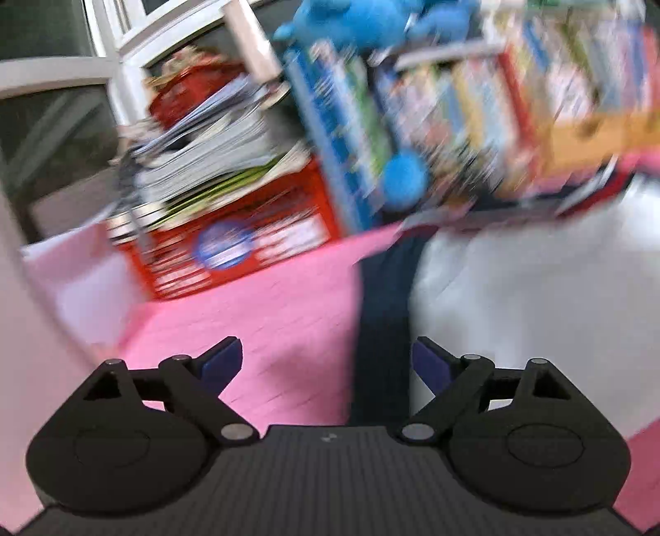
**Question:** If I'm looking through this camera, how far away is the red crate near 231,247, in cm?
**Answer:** Around 45.4 centimeters.

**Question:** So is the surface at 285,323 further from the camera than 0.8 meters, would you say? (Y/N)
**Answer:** N.

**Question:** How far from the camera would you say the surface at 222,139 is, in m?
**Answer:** Around 0.331 meters.

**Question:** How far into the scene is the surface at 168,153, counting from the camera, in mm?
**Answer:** Around 377 millimeters.

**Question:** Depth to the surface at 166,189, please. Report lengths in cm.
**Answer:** Around 36.5 centimeters.

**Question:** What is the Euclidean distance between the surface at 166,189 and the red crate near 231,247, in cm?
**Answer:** Around 13.6 centimeters.

